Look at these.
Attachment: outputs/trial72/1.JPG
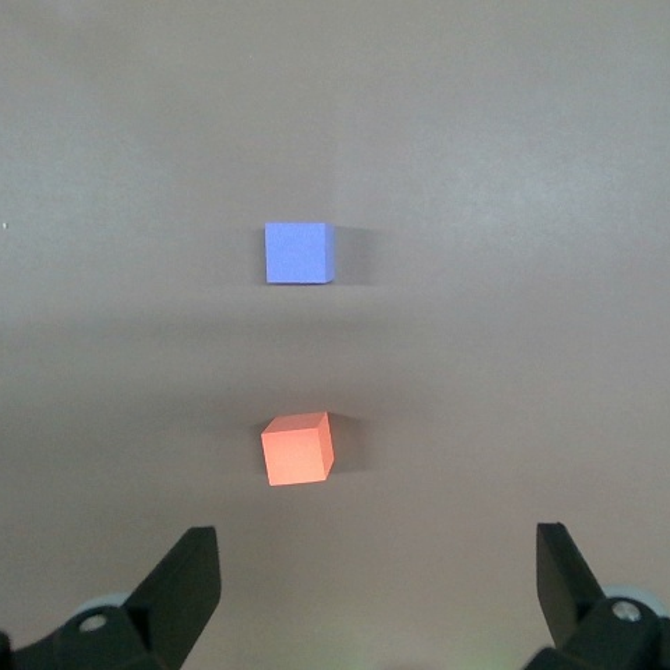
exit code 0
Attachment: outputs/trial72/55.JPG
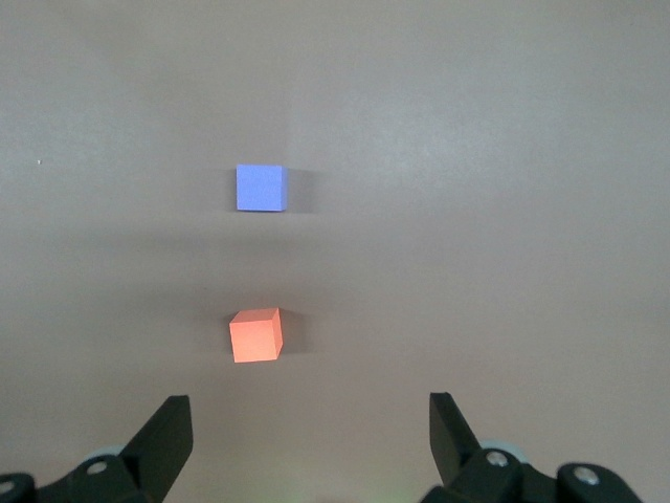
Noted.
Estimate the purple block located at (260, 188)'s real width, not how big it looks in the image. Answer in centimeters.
6.8

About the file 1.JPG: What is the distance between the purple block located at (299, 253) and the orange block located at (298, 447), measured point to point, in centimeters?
20.6

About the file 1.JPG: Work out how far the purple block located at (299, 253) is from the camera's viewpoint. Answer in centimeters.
54.1

